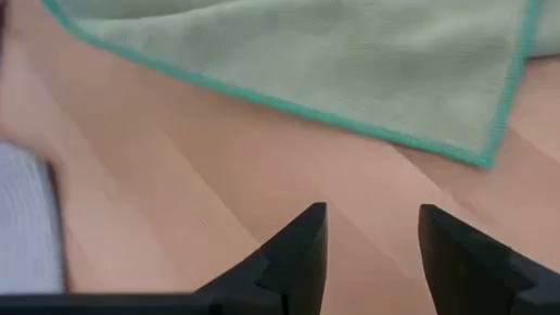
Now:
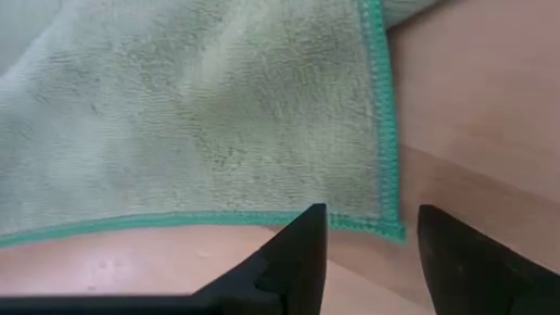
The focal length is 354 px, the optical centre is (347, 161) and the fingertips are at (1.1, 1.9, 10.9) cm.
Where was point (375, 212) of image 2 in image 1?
[477, 151]
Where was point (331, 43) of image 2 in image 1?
[494, 50]
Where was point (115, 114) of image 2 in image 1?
[339, 40]
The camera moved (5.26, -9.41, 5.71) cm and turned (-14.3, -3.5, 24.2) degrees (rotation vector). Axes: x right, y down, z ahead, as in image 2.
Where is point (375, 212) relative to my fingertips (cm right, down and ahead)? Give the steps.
Match in image 1: (477, 151)
Lens distortion: small
Corrected for the turn = (477, 151) rotated by (14.3, 3.5, -24.2) degrees = (474, -2)
Parallax in y = -2 - 212 = -214 px
Pixels from centre = -2 - 161 = -163 px
Depth = (focal length · move down - pixels from centre · move ahead) / parallax = (354 · (-9.41) - (-163) · 5.71) / (-214) = (-3331.14 - (-930.73)) / (-214) = -2400.41 / (-214) = 11.2 cm
Right of the camera = (x - centre x) · depth / focal length = (375 - 347) · 11.2 / 354 = 0.9 cm
Down from the camera = (y - centre y) · depth / focal length = (212 - 161) · 11.2 / 354 = 1.6 cm
From the fingertips = (right, down, depth) - fingertips = (0.9, 1.6, 11.2) - (1.1, 1.9, 10.9) = (-0.2, -0.3, 0.3) cm
Is that point where the fingertips would close? yes
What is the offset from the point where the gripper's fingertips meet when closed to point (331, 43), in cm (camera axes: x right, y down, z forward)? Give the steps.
Match in image 1: (494, 50)
Lens distortion: small
Corrected for the turn = (494, 50) rotated by (14.3, 3.5, -24.2) degrees = (453, -128)
Parallax in y = -128 - 43 = -171 px
Pixels from centre = -128 - 161 = -289 px
Depth = (focal length · move down - pixels from centre · move ahead) / parallax = (354 · (-9.41) - (-289) · 5.71) / (-171) = (-3331.14 - (-1650.19)) / (-171) = -1680.95 / (-171) = 9.8 cm
Right of the camera = (x - centre x) · depth / focal length = (331 - 347) · 9.8 / 354 = -0.4 cm
Down from the camera = (y - centre y) · depth / focal length = (43 - 161) · 9.8 / 354 = -3.3 cm
From the fingertips = (right, down, depth) - fingertips = (-0.4, -3.3, 9.8) - (1.1, 1.9, 10.9) = (-1.5, -5.2, -1.1) cm
Is that point where the fingertips would close? no
